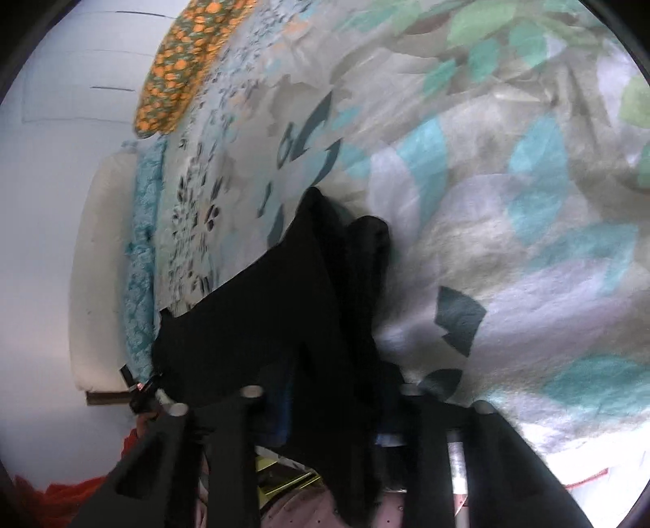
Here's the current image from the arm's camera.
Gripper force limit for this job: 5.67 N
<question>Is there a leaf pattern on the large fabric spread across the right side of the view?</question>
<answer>Yes, there is.</answer>
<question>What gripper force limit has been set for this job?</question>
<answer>The gripper force limit is 5.67 N.</answer>
<question>how much behind the black cloth at (284, 325) is the surface at (133, 139)</question>
<answer>53.9 inches.</answer>
<question>Is the surface at (318, 408) located more distant from the camera compared to the surface at (449, 385)? (yes/no)</question>
<answer>Yes.</answer>
<question>What distance separates the surface at (317, 329) from the camera?</question>
<answer>4.6 inches.</answer>
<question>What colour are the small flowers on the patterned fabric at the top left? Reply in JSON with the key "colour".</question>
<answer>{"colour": "orange"}</answer>
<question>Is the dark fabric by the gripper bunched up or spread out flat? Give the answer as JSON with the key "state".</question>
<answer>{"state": "bunched up"}</answer>
